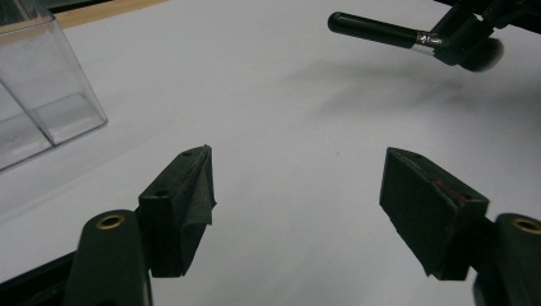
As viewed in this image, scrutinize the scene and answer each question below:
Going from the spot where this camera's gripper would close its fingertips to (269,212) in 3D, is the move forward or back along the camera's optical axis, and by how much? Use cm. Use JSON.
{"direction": "forward", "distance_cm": 7.5}

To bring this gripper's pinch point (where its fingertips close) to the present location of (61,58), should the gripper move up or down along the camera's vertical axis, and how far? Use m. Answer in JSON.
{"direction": "up", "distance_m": 0.068}

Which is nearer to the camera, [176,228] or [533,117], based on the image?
[176,228]

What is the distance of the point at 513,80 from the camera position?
1.050 ft

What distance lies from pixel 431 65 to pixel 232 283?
1.085 ft

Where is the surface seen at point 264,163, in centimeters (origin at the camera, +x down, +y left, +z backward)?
(0.9, 0.4, -21.4)

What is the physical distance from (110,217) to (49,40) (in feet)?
0.536

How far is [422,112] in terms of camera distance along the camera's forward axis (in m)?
0.270

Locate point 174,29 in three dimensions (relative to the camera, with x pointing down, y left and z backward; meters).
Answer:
(-0.153, 0.119, -0.344)

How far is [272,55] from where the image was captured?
319 mm

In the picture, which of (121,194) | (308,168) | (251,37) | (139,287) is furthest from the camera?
(251,37)

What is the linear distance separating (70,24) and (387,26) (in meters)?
0.397

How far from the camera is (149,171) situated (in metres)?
0.202

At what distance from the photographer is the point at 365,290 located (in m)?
0.159

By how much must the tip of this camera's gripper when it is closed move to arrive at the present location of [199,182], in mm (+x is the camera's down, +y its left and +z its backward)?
(3, 33, 25)

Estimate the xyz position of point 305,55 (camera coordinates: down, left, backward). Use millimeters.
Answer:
(-114, -43, -325)

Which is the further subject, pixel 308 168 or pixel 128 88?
pixel 128 88

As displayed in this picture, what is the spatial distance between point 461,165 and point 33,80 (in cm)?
31.9

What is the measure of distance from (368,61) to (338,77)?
0.055 meters

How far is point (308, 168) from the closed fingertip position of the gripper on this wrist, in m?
0.104

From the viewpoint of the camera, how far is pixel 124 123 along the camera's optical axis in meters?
0.233

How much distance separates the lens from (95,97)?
212 mm

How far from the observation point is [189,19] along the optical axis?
36.5cm

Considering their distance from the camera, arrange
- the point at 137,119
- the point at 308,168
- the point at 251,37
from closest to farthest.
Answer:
the point at 308,168 → the point at 137,119 → the point at 251,37

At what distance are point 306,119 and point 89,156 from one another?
17.9 cm

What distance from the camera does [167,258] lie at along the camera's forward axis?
0.236 ft

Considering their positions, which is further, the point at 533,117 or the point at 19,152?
the point at 533,117
